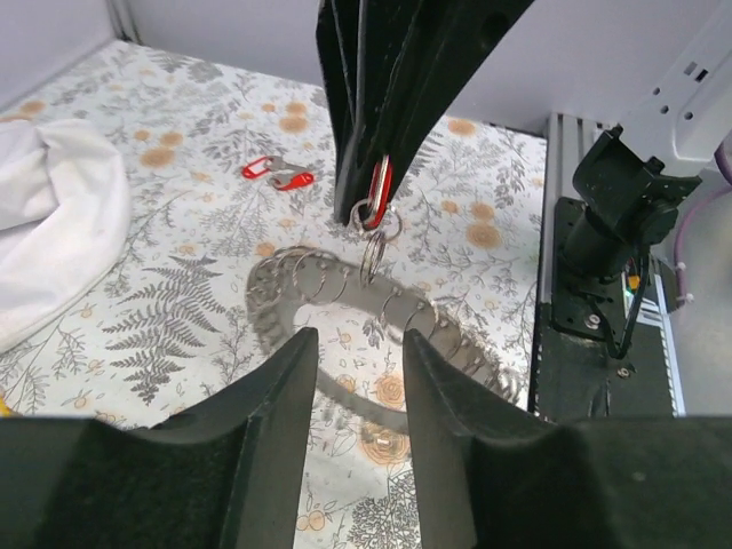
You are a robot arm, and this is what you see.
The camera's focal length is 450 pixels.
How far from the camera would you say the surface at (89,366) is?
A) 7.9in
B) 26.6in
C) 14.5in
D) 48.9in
C) 14.5in
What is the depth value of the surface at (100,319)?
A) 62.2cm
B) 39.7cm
B) 39.7cm
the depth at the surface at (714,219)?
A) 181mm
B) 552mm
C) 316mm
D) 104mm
B) 552mm
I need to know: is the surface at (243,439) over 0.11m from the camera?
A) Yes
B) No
B) No
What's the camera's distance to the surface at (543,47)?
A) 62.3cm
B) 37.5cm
A) 62.3cm
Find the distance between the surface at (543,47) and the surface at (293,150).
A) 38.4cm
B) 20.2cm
A) 38.4cm
